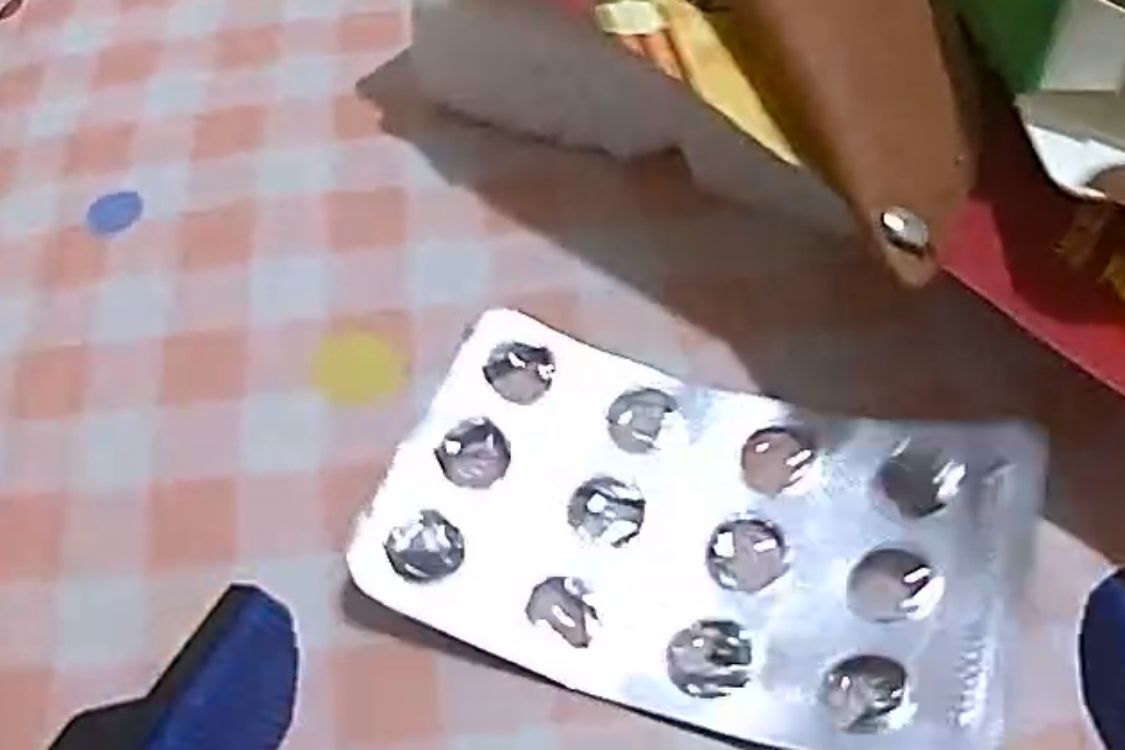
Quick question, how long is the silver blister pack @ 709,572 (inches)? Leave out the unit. 3.8
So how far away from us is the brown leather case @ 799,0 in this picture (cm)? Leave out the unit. 17.7
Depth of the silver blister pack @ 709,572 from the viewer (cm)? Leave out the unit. 15.7
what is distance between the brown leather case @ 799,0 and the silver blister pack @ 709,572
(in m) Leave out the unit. 0.093
